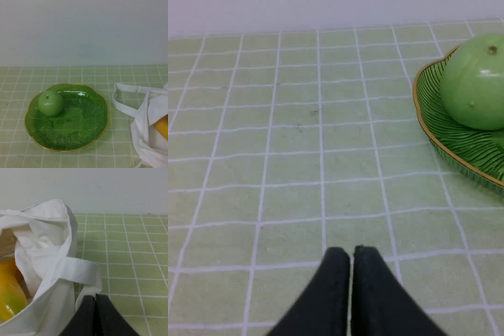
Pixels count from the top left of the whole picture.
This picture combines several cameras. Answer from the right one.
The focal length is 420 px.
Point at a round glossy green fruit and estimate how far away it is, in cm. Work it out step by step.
Location: (487, 84)
Edge pixels: (487, 130), (490, 33)
Size in the image = √((490 - 487)² + (130 - 33)²) = 97 px
Actual size ≈ 8.1 cm
Depth = focal length · actual size / size in the image = 420 · 8.1 / 97 = 35.1 cm
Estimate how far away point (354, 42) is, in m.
0.527
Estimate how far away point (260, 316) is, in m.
0.257
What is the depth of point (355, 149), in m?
0.373
